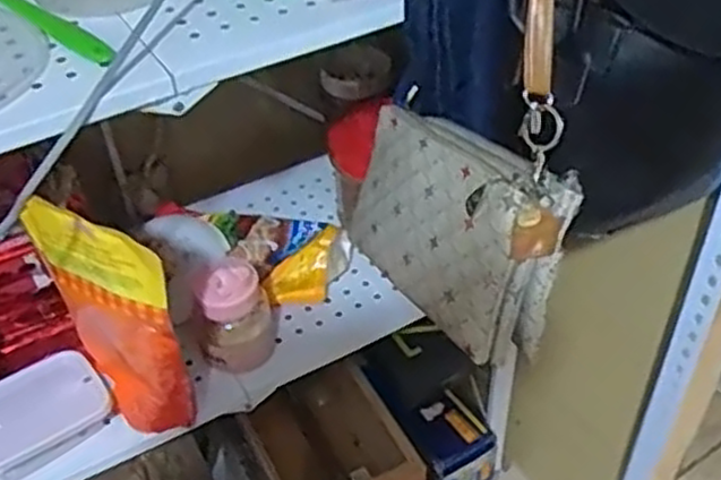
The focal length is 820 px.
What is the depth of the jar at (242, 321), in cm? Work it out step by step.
Edges: (229, 256), (245, 373)
True size ≈ 12.0 cm
Apparent size = √((245 − 229)² + (373 − 256)²) = 118 px
Depth = focal length × true size ÷ apparent size = 820 × 12.0 ÷ 118 = 83.4 cm
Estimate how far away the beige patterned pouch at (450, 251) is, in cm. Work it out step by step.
Edges: (530, 161), (471, 360)
True size ≈ 16.3 cm
Apparent size = √((530 − 471)² + (360 − 161)²) = 208 px
Depth = focal length × true size ÷ apparent size = 820 × 16.3 ÷ 208 = 64.3 cm
